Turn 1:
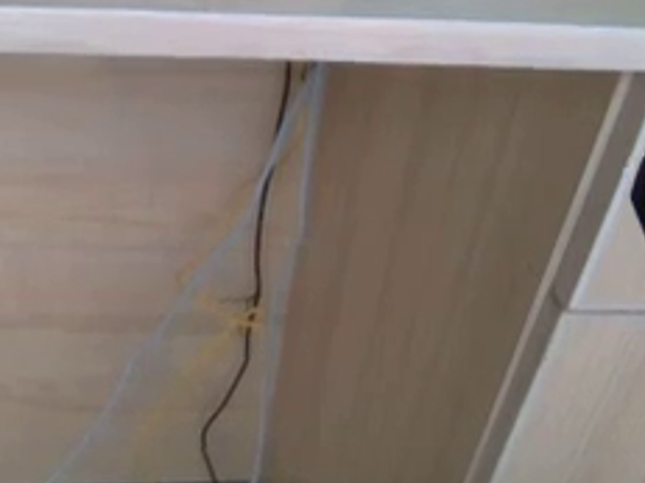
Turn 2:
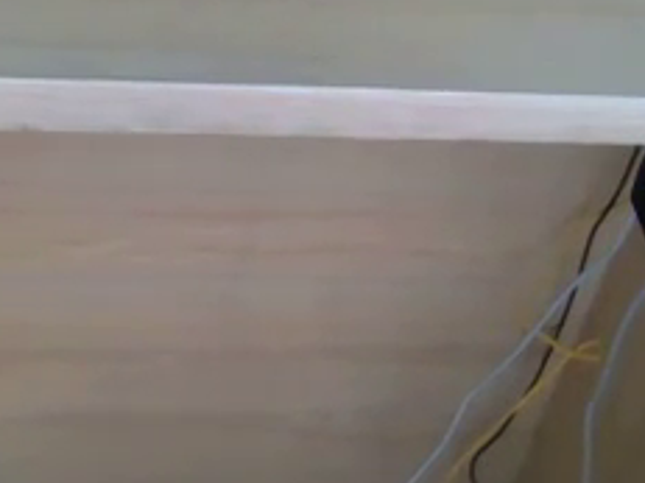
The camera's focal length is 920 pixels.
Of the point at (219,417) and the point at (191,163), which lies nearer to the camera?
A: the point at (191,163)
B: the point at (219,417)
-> A
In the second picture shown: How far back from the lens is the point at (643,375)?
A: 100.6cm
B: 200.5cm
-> A
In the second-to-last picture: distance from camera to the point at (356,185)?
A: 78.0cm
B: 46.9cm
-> A
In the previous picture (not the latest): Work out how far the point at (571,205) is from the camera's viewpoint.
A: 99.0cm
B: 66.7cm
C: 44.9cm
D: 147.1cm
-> C
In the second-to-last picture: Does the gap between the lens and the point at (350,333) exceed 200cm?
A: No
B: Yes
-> A
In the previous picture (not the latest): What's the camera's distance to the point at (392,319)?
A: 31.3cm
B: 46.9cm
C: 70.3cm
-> C
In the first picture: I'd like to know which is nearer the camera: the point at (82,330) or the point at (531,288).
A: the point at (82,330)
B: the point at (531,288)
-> B
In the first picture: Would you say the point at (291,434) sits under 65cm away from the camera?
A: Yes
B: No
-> B
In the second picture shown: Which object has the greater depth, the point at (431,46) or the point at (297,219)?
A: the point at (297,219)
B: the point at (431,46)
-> A
